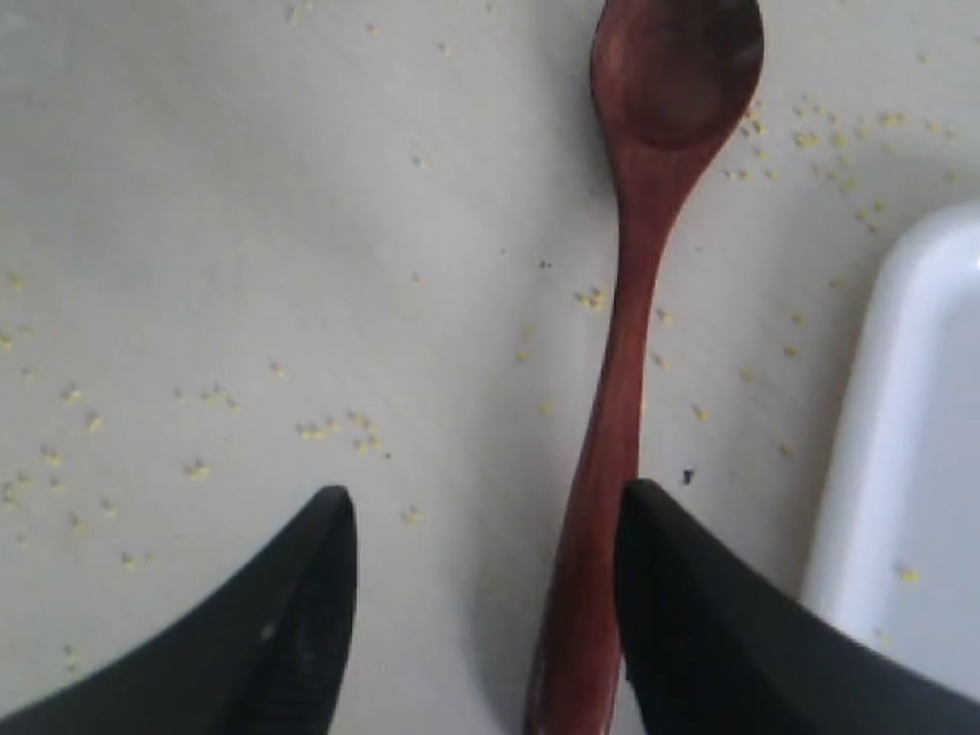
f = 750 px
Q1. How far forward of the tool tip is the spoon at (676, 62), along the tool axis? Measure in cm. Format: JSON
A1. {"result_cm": 8.9}

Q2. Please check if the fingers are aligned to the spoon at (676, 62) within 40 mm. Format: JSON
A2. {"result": false}

